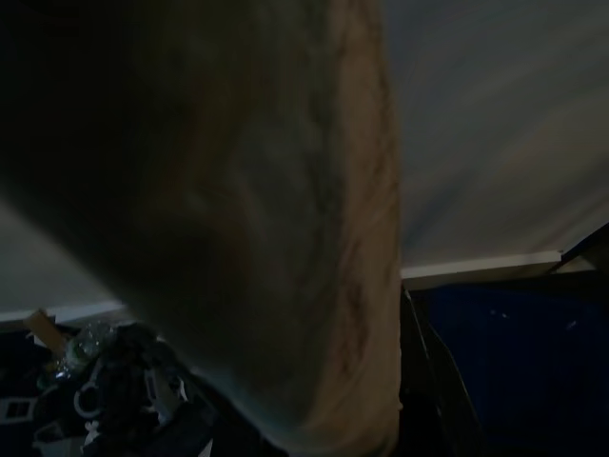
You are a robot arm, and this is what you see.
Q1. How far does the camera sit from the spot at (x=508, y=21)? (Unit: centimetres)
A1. 28.0 centimetres

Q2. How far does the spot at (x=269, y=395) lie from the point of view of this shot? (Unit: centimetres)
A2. 7.0 centimetres

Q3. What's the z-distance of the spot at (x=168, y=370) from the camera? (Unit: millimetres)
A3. 644 millimetres

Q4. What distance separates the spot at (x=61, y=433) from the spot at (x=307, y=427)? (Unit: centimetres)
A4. 77.8 centimetres

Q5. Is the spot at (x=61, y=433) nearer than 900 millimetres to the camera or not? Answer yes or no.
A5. yes

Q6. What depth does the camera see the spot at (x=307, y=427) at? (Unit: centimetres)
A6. 6.6 centimetres

